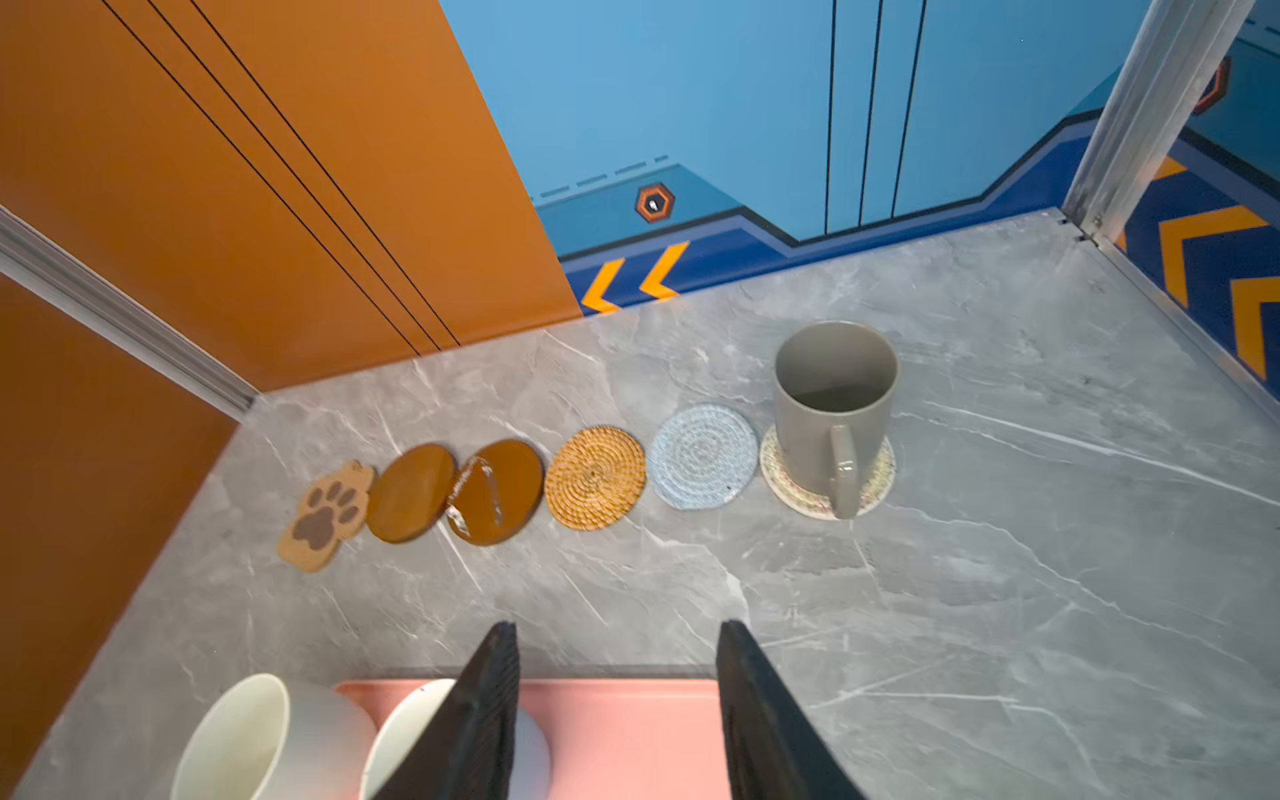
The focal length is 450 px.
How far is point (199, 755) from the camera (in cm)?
30.4
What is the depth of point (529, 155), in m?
0.48
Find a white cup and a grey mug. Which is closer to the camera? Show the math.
White cup: at (287, 726), depth ≈ 28.9 cm
Grey mug: at (837, 365), depth ≈ 33.9 cm
Depths: 28.9 < 33.9
Closer to the camera: white cup
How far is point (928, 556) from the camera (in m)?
0.33
